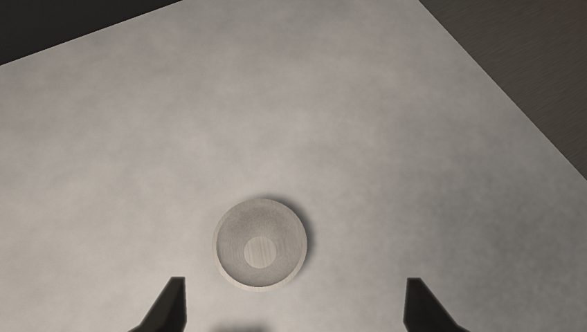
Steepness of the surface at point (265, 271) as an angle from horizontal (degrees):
45 degrees
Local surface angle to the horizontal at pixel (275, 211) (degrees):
64 degrees
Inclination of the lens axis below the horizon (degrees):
64 degrees
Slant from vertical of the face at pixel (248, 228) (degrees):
43 degrees
